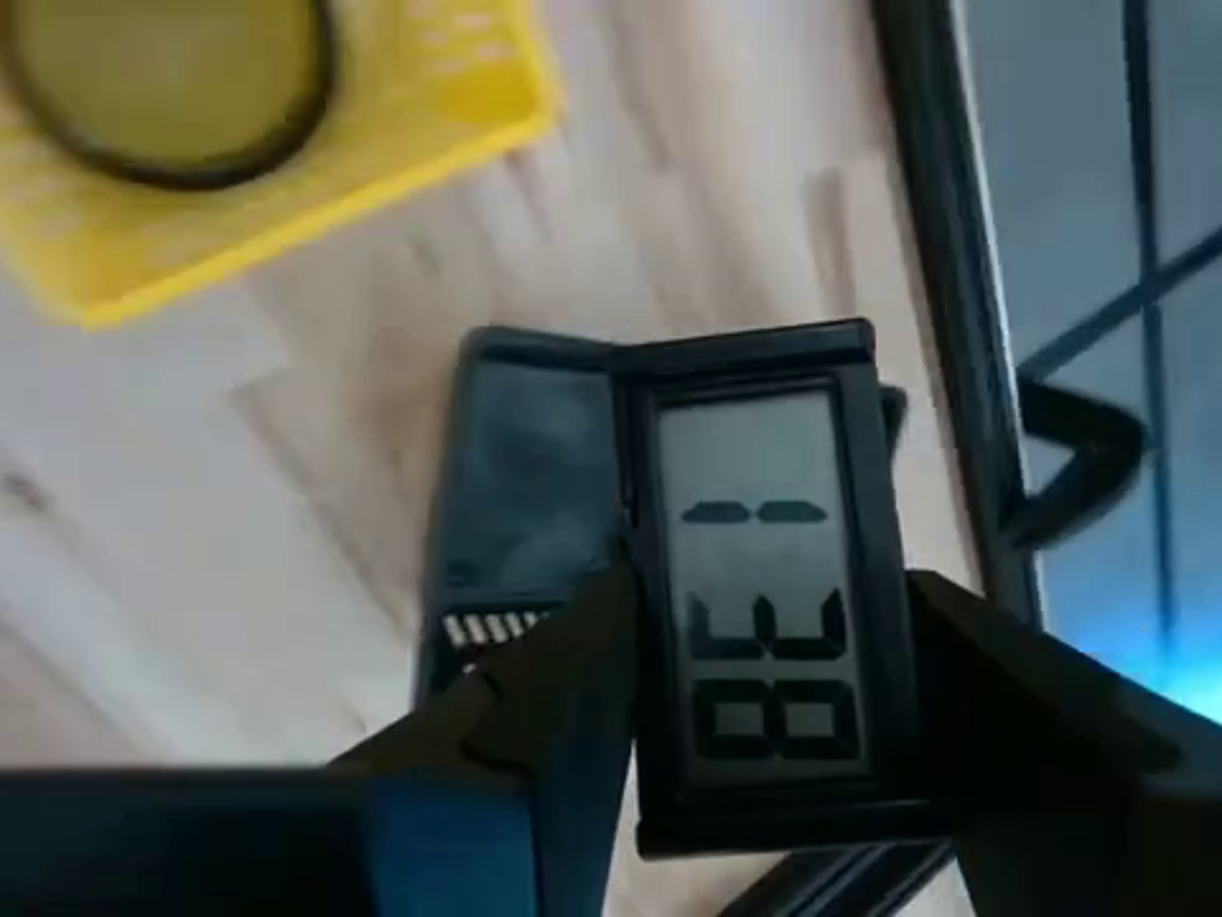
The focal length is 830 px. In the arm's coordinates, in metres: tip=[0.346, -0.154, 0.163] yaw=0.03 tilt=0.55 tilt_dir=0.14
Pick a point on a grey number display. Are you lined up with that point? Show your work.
Grey number display: at (754, 551)
Going straight down, the gripper lands at: (773, 602)
Offset right in the image ≈ -0.008 m
Offset up in the image ≈ 0.011 m
Image right, in the arm's axes = (cos(yaw), sin(yaw)) = (cos(0.03), sin(0.03)) = (1.000, 0.030)
Image up, in the arm's axes = (-sin(yaw), cos(yaw)) = (-0.030, 1.000)
Move = offset right × image right + offset up × image up = -0.008 × (1.000, 0.030) + 0.011 × (-0.030, 1.000) = (-0.008, 0.011) m
New position = tip + move = (0.346, -0.154) + (-0.008, 0.011) = (0.338, -0.143) m
Distance to move = √((-0.008)² + 0.011²) = 0.014 m
Lined up (within 0.02 m)? 0.014 < 0.02, so yes
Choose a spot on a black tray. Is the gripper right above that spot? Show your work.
Black tray: at (515, 485)
Going straight down, the gripper lands at: (773, 602)
Offset right in the image ≈ 0.009 m, after correcting for the viewing angle (in raw pixels, the point is left of the landing spot)
Offset up in the image ≈ -0.024 m, after correcting for the viewing angle (in raw pixels, the point is above the landing spot)
Image right, in the arm's axes = (cos(yaw), sin(yaw)) = (cos(0.03), sin(0.03)) = (1.000, 0.030)
Image up, in the arm's axes = (-sin(yaw), cos(yaw)) = (-0.030, 1.000)
Move = offset right × image right + offset up × image up = 0.009 × (1.000, 0.030) + (-0.024) × (-0.030, 1.000) = (0.010, -0.024) m
New position = tip + move = (0.346, -0.154) + (0.010, -0.024) = (0.356, -0.178) m
Distance to move = √(0.010² + (-0.024)²) = 0.026 m
Lined up (within 0.02 m)? 0.026 ≥ 0.02, so no
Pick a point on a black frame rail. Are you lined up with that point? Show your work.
Black frame rail: at (961, 281)
Going straight down, the gripper lands at: (773, 602)
Offset right in the image ≈ 0.219 m
Offset up in the image ≈ 0.020 m
Image right, in the arm's axes = (cos(yaw), sin(yaw)) = (cos(0.03), sin(0.03)) = (1.000, 0.030)
Image up, in the arm's axes = (-sin(yaw), cos(yaw)) = (-0.030, 1.000)
Move = offset right × image right + offset up × image up = 0.219 × (1.000, 0.030) + 0.020 × (-0.030, 1.000) = (0.218, 0.027) m
New position = tip + move = (0.346, -0.154) + (0.218, 0.027) = (0.564, -0.127) m
Distance to move = √(0.218² + 0.027²) = 0.220 m
Lined up (within 0.02 m)? 0.220 ≥ 0.02, so no
